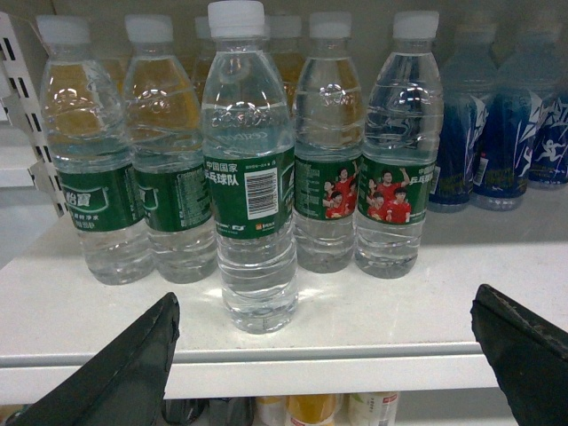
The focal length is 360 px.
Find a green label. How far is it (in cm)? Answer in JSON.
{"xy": [251, 188], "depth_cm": 21.3}
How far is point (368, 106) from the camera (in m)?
0.279
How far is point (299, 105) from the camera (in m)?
0.278
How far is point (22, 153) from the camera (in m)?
0.509
